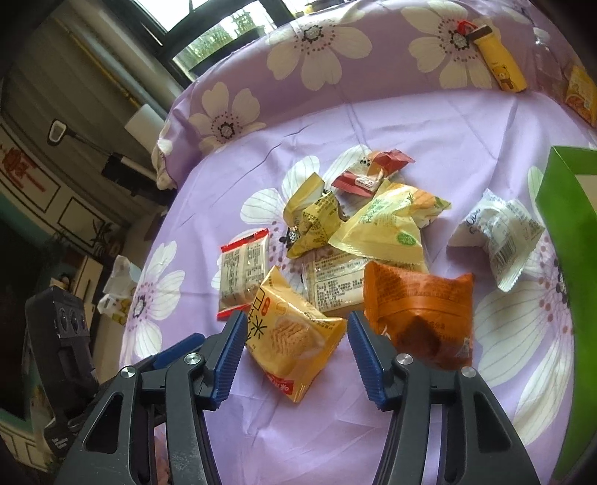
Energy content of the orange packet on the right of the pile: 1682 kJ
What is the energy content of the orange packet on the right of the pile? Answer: 1682 kJ
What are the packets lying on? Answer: They are lying on a light purple cloth printed with large white flowers.
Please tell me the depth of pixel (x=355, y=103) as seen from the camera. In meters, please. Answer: 0.343 m.
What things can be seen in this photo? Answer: There are several wrapped snack packets, a flowered cloth, a green box, a small yellow container, a window and a black two-fingered gripper.
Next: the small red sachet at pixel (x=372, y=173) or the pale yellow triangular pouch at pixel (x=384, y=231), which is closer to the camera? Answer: The pale yellow triangular pouch.
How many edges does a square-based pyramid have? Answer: Eight edges
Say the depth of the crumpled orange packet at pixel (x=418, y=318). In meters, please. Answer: 0.106 m.
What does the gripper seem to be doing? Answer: It seems to be reaching in to pick up one of the wrapped snack packets.
